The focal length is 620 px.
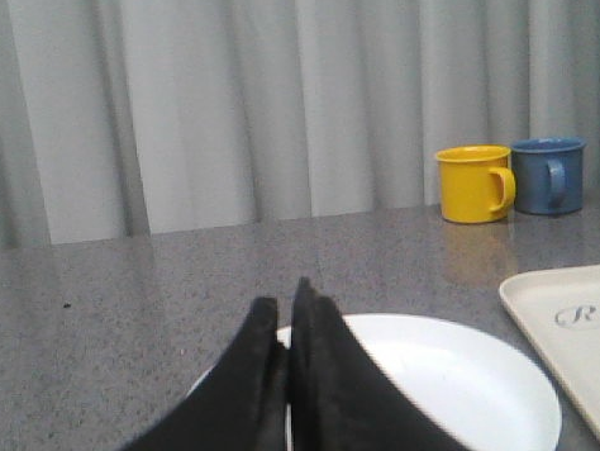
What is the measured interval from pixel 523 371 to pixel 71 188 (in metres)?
0.565

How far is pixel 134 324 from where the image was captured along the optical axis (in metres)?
0.485

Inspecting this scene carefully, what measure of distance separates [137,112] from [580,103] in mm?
507

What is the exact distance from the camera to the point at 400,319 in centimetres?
39.4

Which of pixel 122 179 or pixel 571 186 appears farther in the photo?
pixel 122 179

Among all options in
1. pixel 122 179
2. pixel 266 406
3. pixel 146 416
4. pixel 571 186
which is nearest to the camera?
pixel 266 406

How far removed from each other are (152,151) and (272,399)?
0.651m

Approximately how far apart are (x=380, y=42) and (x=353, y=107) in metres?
0.079

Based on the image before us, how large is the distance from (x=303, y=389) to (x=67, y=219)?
2.301ft

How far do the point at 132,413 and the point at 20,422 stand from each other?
0.216ft

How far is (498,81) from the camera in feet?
2.349

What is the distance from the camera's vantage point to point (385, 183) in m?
0.738

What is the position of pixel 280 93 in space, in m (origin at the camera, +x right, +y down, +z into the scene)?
(-0.023, -0.152, 0.707)

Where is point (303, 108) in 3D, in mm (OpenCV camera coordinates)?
(4, -135, 708)

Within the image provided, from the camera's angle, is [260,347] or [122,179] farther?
[122,179]

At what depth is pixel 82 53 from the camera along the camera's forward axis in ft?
2.248

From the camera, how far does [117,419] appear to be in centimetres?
35.4

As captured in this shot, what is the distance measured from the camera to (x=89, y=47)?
0.687 metres

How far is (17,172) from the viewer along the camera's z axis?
2.400 feet

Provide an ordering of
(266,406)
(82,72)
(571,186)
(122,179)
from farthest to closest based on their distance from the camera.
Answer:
(122,179) → (82,72) → (571,186) → (266,406)

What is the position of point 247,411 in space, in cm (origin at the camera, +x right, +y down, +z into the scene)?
(-0.7, 2.3, 7.8)

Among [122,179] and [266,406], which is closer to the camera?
[266,406]

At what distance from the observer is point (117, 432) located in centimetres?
34.3
